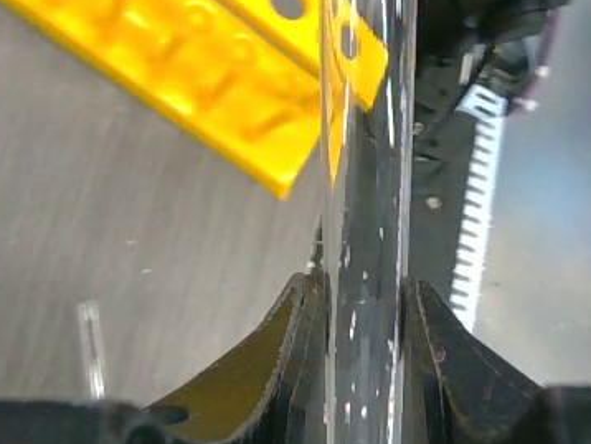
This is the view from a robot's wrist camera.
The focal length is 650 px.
distance from camera to point [264, 190]?
A: 106.6 inches
B: 30.1 inches
C: 56.6 inches
D: 16.0 inches
D: 16.0 inches
Depth estimate for point [218, 297], please.
A: 30.7 inches
B: 7.5 inches
C: 3.7 inches
D: 15.2 inches
D: 15.2 inches
In the actual world, point [50, 439] is how far from point [264, 190]?
A: 14.7 inches
B: 3.7 inches
C: 29.0 inches
D: 7.4 inches
A: 14.7 inches
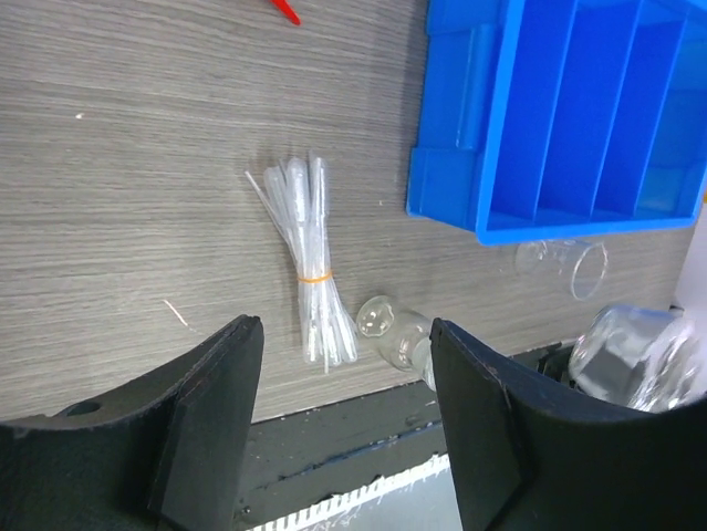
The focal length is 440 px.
distance from camera to point [622, 139]?
A: 1.8 inches
B: 8.1 inches
C: 3.8 inches
D: 17.3 inches
D: 17.3 inches
Depth estimate for point [294, 204], please.
A: 10.6 inches
B: 91.2 inches
C: 44.5 inches
D: 21.7 inches
A: 10.6 inches
In the actual world, point [491, 313] is how far from point [104, 219]?
A: 14.5 inches
B: 22.1 inches
A: 14.5 inches
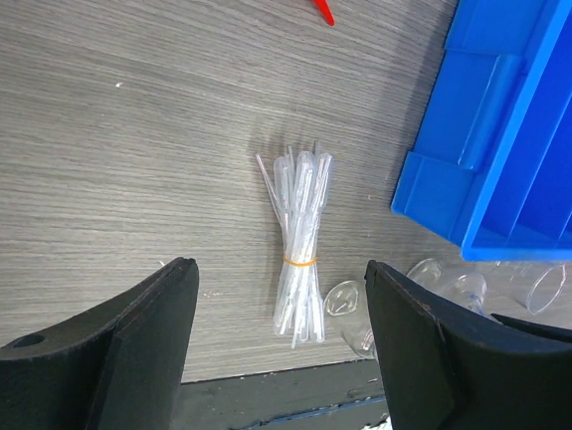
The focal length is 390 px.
distance from camera to point [493, 107]?
A: 4.8 inches
B: 10.0 inches
B: 10.0 inches
Depth estimate for point [83, 79], please.
A: 15.4 inches
B: 4.2 inches
C: 8.0 inches
C: 8.0 inches
In the actual world, point [370, 280] is how far from point [351, 228]?
A: 4.7 inches
B: 7.4 inches
B: 7.4 inches
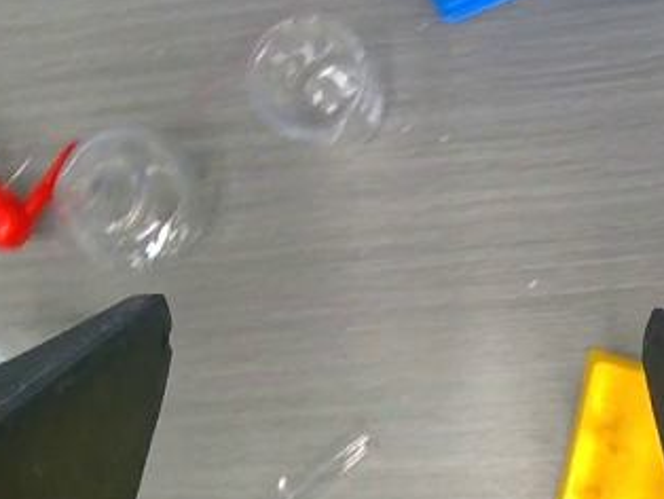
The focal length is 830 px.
distance from camera to point [629, 37]?
A: 16.5 inches
B: 9.1 inches
A: 16.5 inches
Depth estimate for point [574, 180], please.
A: 16.7 inches
B: 9.6 inches
C: 29.0 inches
D: 5.5 inches
A: 16.7 inches
In the actual world, point [629, 37] is how far from point [502, 15]?
A: 12.7 inches
B: 2.7 inches
C: 1.2 inches
D: 5.9 inches
B: 2.7 inches
